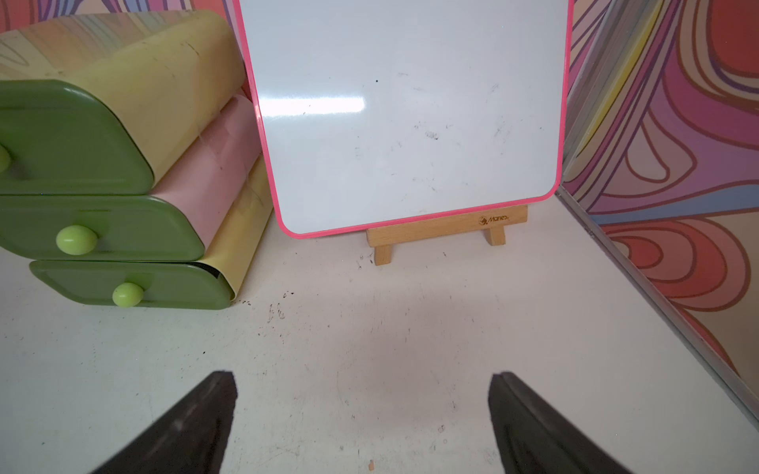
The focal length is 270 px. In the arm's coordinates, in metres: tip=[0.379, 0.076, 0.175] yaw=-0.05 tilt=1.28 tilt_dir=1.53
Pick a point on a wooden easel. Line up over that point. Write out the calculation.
Wooden easel: pixel (448, 230)
Where the gripper would land: (371, 469)
Error right in the picture ≈ 0.091 m
Error up in the picture ≈ 0.197 m
Picture right, in the arm's axes = (cos(yaw), sin(yaw)) = (cos(-0.05), sin(-0.05)) = (0.999, -0.050)
Picture up, in the arm's axes = (-sin(yaw), cos(yaw)) = (0.050, 0.999)
Move = error right * picture right + error up * picture up = 0.091 * (0.999, -0.050) + 0.197 * (0.050, 0.999) = (0.101, 0.192) m
Target = tip + move = (0.379, 0.076) + (0.101, 0.192) = (0.480, 0.268) m
Distance to move = sqrt(0.101^2 + 0.192^2) = 0.217 m
Lined up before the move (within 0.02 m)? 0.217 >= 0.02, so no
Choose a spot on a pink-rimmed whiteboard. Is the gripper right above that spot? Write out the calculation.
Pink-rimmed whiteboard: pixel (407, 115)
Where the gripper would land: (371, 469)
Error right in the picture ≈ 0.042 m
Error up in the picture ≈ 0.263 m
Picture right, in the arm's axes = (cos(yaw), sin(yaw)) = (cos(-0.05), sin(-0.05)) = (0.999, -0.050)
Picture up, in the arm's axes = (-sin(yaw), cos(yaw)) = (0.050, 0.999)
Move = error right * picture right + error up * picture up = 0.042 * (0.999, -0.050) + 0.263 * (0.050, 0.999) = (0.055, 0.261) m
Target = tip + move = (0.379, 0.076) + (0.055, 0.261) = (0.434, 0.337) m
Distance to move = sqrt(0.055^2 + 0.261^2) = 0.267 m
Lined up (within 0.02 m)? 0.267 >= 0.02, so no
